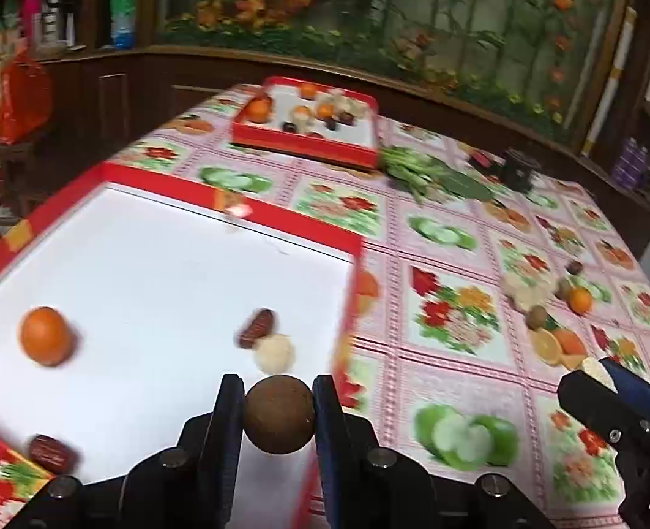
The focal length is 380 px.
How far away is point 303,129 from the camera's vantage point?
53.6 cm

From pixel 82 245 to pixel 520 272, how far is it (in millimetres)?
450

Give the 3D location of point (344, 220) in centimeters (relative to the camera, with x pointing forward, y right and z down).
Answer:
(39.0, 2.1, -4.5)

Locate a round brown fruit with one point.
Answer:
(280, 413)

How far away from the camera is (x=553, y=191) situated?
0.663 metres

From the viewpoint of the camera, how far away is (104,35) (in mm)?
1123

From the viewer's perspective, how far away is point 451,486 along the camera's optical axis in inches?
2.88

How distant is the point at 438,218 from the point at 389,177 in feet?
0.338

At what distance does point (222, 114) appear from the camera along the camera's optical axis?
0.554 metres

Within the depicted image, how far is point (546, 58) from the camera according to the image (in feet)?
3.893

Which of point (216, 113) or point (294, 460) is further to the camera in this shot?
point (216, 113)

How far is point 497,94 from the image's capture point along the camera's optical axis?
50.92 inches

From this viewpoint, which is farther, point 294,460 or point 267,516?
point 294,460

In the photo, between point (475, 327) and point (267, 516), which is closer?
point (267, 516)

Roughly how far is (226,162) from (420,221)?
0.795 ft

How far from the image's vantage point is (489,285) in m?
0.363

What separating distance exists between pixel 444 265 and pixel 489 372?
12.8cm

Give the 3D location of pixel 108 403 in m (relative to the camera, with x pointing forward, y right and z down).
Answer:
(0.176, -0.120, 0.078)
